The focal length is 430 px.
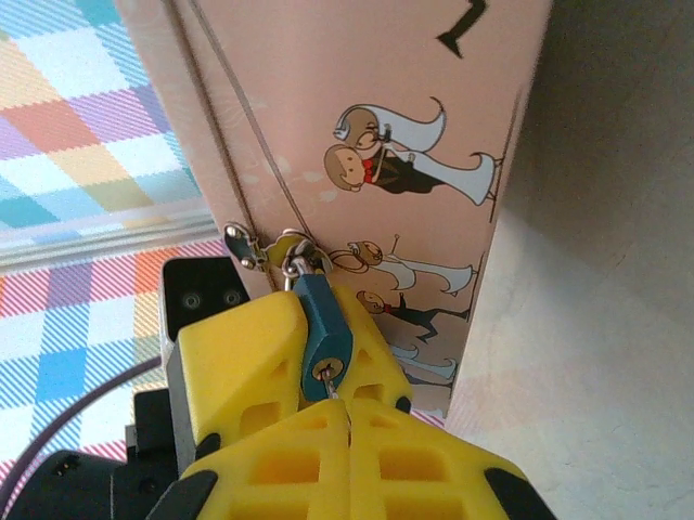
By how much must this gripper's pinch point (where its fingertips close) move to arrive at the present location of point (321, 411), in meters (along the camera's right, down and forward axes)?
(-0.005, -0.006, -0.010)

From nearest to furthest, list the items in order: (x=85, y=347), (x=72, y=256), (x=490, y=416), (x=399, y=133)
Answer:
1. (x=399, y=133)
2. (x=490, y=416)
3. (x=85, y=347)
4. (x=72, y=256)

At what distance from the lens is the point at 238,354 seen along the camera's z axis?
0.106 metres

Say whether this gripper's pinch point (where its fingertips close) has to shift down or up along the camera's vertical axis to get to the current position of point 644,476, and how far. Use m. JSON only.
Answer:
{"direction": "down", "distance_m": 0.062}

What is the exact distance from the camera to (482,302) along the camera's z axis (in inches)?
14.55

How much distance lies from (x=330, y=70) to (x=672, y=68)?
127 millimetres

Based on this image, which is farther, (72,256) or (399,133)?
(72,256)

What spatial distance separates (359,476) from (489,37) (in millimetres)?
74

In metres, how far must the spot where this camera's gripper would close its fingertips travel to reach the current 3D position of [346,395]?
0.021

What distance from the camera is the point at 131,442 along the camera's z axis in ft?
0.494

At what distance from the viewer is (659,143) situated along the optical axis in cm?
15.0

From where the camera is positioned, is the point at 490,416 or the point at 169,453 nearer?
the point at 169,453

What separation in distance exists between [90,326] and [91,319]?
0.015 meters

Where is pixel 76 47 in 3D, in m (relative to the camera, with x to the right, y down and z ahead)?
(-0.306, -0.247, 0.486)

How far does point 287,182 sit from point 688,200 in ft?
0.442

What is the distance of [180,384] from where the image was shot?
0.379ft

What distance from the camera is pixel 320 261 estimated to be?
13.2cm

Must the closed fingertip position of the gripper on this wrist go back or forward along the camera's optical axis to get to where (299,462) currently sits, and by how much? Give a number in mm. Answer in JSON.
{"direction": "back", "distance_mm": 21}

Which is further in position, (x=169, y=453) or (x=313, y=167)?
(x=169, y=453)

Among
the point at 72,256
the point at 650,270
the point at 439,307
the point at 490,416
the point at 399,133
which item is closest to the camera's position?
the point at 399,133

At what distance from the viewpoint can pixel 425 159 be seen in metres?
0.098

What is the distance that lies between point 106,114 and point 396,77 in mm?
617

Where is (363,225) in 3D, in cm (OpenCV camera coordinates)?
(0.6, -1.0, 12.0)

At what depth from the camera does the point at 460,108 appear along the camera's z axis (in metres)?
0.085

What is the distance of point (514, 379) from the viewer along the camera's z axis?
1.063 ft

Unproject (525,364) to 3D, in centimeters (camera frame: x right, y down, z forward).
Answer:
(12.9, 7.3, 29.8)

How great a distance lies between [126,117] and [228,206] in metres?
0.570
